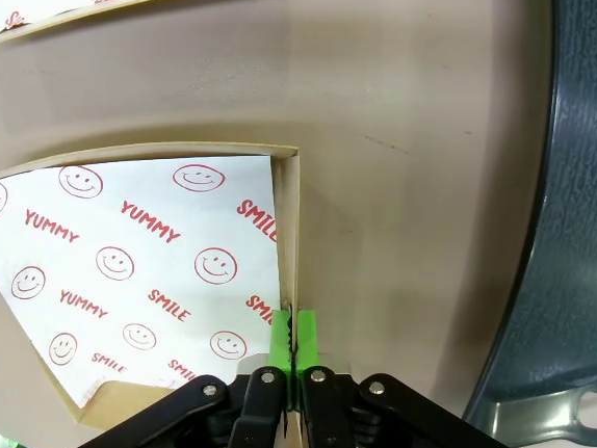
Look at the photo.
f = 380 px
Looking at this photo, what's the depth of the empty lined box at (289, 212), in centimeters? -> About 13.8 cm
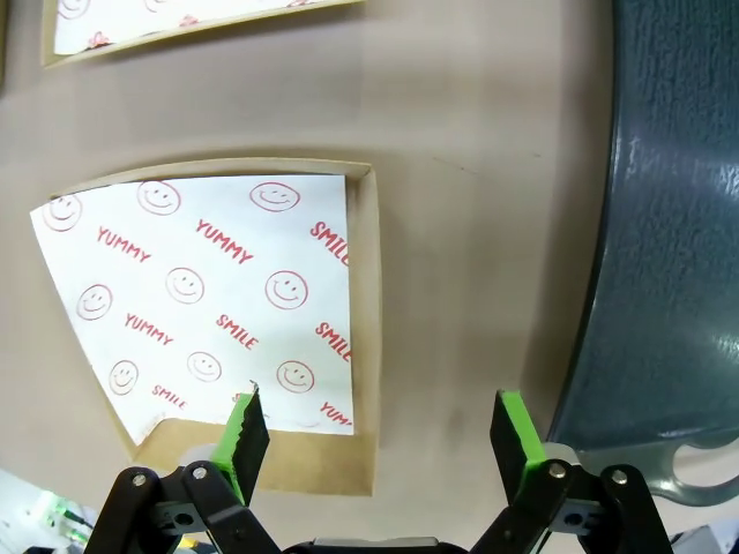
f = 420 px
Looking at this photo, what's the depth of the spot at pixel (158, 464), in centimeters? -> About 17.9 cm
